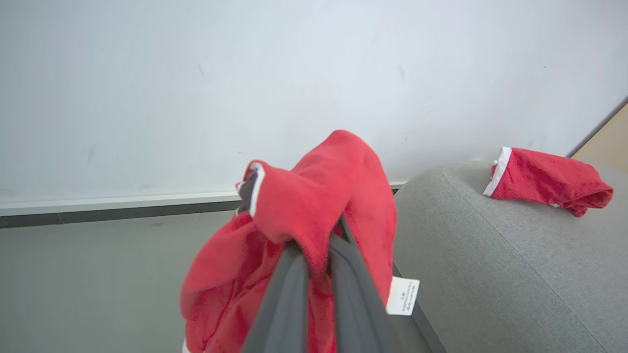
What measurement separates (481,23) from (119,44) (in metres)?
0.743

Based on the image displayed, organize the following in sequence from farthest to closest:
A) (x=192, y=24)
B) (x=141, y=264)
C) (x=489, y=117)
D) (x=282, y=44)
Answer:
(x=489, y=117) > (x=141, y=264) > (x=282, y=44) > (x=192, y=24)

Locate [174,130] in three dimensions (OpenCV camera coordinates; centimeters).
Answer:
(-28.4, -11.7, 48.0)

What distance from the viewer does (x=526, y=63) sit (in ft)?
2.236

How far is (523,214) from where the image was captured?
0.411 meters

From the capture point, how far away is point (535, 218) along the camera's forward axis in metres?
0.404

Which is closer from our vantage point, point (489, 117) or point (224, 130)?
point (224, 130)

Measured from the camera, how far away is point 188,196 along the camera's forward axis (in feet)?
1.966

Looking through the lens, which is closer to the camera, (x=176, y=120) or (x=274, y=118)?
(x=176, y=120)

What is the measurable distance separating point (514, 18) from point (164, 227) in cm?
102.1

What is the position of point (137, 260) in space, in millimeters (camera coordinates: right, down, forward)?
(-393, 161, 518)

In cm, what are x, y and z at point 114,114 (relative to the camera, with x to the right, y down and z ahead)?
(-36.5, -13.3, 42.2)

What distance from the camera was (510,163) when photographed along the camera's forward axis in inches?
16.26

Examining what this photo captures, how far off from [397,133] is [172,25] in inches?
23.09

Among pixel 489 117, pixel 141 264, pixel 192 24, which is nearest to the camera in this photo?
pixel 192 24

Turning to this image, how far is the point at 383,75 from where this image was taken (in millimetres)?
557

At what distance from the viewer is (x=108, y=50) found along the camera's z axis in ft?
1.171

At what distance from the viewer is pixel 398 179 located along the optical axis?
87.5 cm

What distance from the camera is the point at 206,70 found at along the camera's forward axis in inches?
16.80

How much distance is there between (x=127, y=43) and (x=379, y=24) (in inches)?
17.86

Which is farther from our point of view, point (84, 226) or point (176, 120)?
point (84, 226)

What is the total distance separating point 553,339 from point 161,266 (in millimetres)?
704

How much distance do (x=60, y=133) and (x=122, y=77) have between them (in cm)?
16.5
